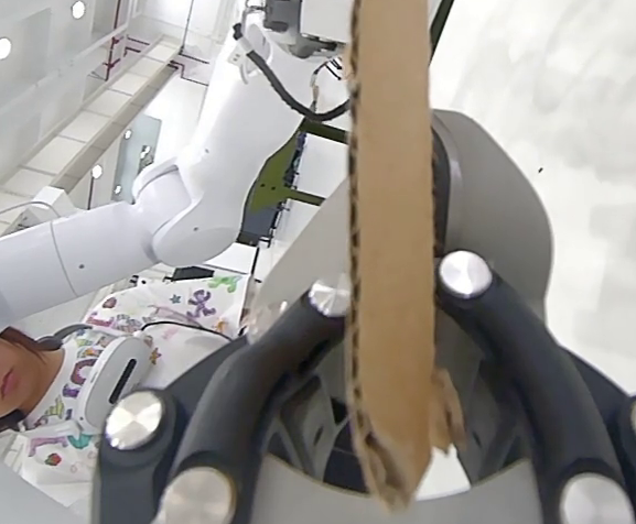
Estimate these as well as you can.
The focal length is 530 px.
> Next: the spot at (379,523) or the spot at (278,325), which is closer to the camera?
The spot at (379,523).
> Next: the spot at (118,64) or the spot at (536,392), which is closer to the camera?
The spot at (536,392).
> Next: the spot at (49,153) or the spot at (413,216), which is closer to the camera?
The spot at (413,216).
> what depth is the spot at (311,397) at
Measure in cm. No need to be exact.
9 cm.
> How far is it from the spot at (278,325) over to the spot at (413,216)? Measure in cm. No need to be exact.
3 cm.
